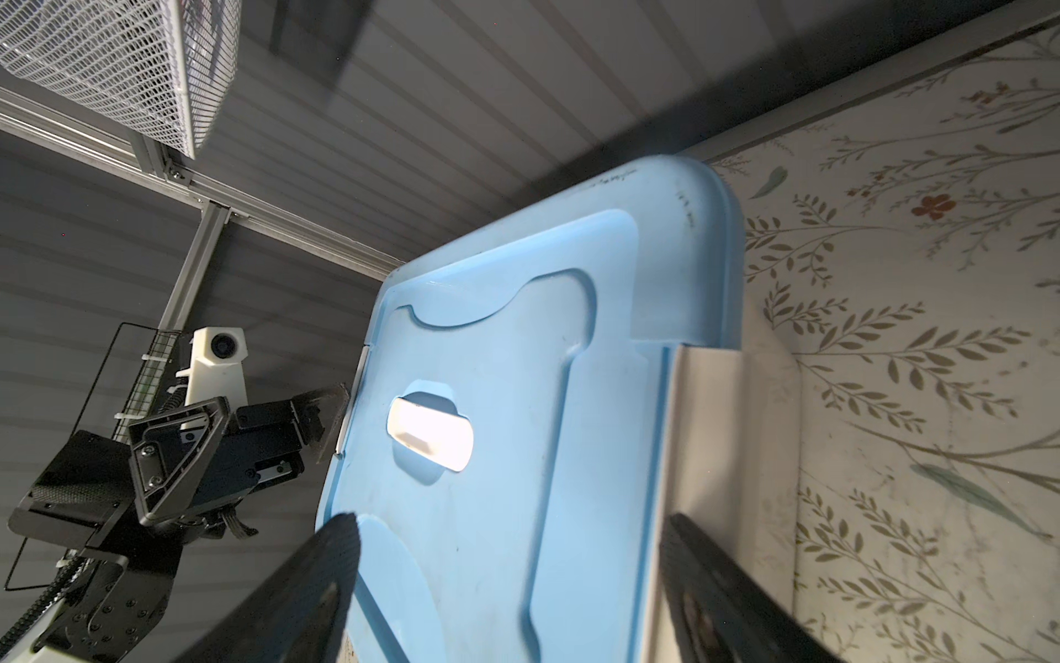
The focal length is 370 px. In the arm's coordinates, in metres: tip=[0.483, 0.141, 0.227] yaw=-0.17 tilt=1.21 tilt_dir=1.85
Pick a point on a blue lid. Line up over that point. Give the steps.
Blue lid: at (528, 327)
Where the gripper would land: (589, 538)
Offset right in the picture: about -0.024 m
Offset up in the picture: about 0.080 m
Picture right, in the arm's axes = (cos(yaw), sin(yaw)) = (cos(-0.17), sin(-0.17)) = (0.986, -0.169)
Picture up, in the arm's axes = (-sin(yaw), cos(yaw)) = (0.169, 0.986)
Move = offset right * picture right + offset up * picture up = -0.024 * (0.986, -0.169) + 0.080 * (0.169, 0.986) = (-0.010, 0.083) m
New position = tip + move = (0.483, 0.141) + (-0.010, 0.083) = (0.473, 0.224) m
Length of the move = sqrt((-0.010)^2 + 0.083^2) = 0.084 m
Lined up to begin with (within 0.02 m)? 0.084 >= 0.02, so no
